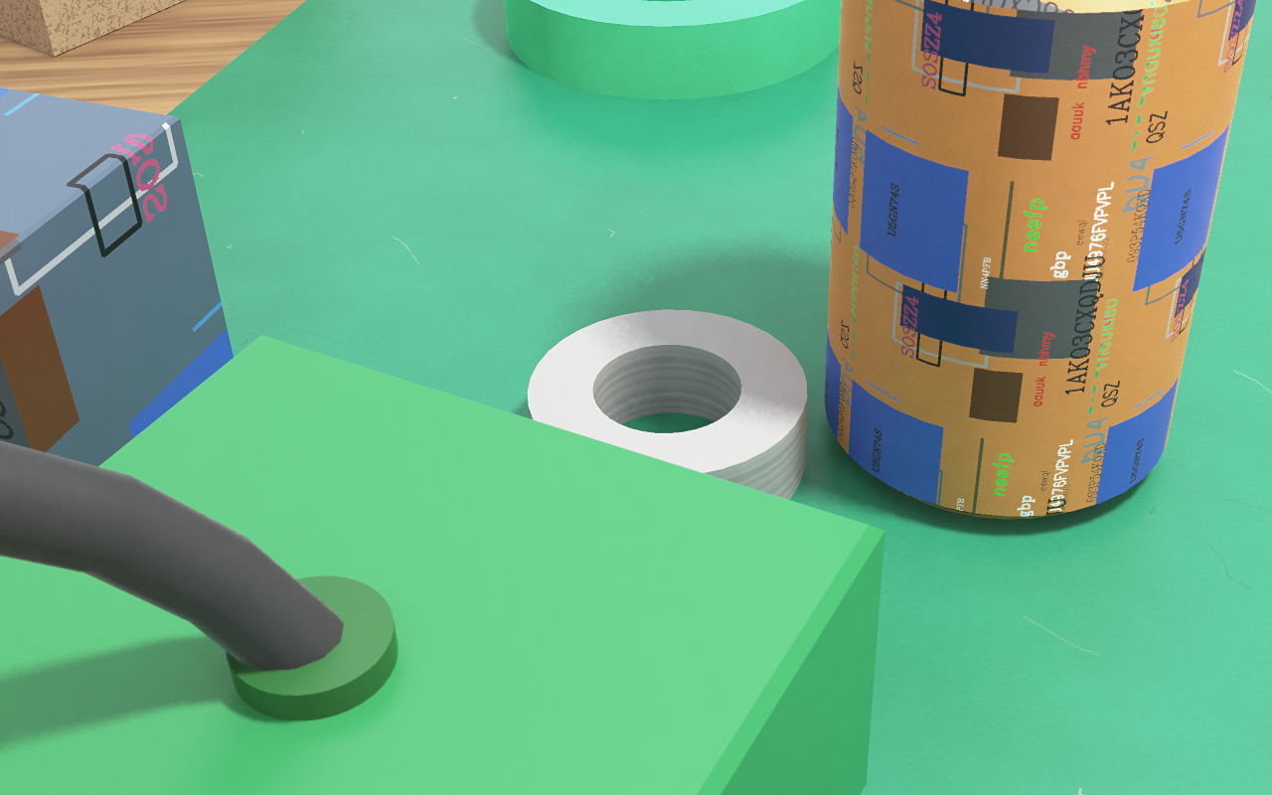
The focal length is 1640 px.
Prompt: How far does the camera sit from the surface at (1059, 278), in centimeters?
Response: around 29.9 cm

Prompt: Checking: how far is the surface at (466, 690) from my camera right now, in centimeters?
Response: around 22.4 cm

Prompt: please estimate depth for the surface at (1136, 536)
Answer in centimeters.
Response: around 33.6 cm

